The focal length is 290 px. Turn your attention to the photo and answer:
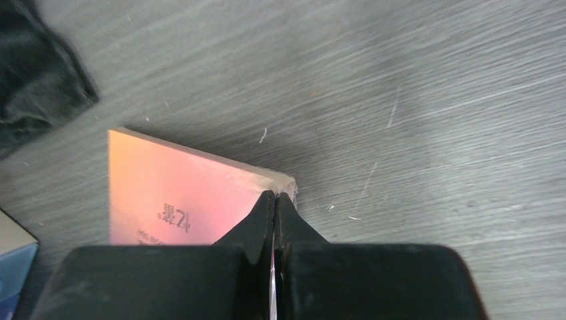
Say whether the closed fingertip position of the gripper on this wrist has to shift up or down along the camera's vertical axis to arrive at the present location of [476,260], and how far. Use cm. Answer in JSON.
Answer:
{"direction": "down", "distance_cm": 4.6}

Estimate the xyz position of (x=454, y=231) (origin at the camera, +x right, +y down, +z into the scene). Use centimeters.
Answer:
(11.6, 4.5, 19.1)

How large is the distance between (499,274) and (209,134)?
0.736ft

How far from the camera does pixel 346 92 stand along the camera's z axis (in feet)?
0.637

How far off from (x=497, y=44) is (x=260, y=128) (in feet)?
0.511

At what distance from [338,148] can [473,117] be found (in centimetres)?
8.5

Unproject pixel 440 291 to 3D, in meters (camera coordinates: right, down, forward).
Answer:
(0.017, 0.014, 0.031)

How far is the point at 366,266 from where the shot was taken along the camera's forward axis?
0.033 m

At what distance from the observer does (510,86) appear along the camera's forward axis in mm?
169

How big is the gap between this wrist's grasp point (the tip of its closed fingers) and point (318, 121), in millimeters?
77

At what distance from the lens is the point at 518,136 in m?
0.172

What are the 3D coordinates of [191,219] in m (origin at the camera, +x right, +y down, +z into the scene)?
(-0.052, 0.033, 0.169)

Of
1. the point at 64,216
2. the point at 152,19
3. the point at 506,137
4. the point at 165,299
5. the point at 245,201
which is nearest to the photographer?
the point at 165,299

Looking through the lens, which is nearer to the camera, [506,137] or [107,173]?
[506,137]

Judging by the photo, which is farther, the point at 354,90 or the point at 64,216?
the point at 64,216

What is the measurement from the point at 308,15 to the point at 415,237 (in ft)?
0.550

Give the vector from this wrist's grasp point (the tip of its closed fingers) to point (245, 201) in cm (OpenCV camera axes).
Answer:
(-1.5, 0.2, 0.4)

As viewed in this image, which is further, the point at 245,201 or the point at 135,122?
the point at 135,122

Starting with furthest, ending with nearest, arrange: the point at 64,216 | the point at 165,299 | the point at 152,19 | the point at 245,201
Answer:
1. the point at 64,216
2. the point at 152,19
3. the point at 245,201
4. the point at 165,299

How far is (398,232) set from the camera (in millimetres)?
200

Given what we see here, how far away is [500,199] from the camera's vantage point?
180 millimetres

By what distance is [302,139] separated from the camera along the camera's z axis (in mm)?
207

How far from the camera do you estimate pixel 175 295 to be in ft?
0.101

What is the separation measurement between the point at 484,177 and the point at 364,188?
7.4 cm

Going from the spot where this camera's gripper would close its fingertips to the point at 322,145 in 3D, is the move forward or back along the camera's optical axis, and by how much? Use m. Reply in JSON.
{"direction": "forward", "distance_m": 0.055}

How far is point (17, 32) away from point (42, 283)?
0.251 metres

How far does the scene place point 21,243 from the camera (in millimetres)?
285
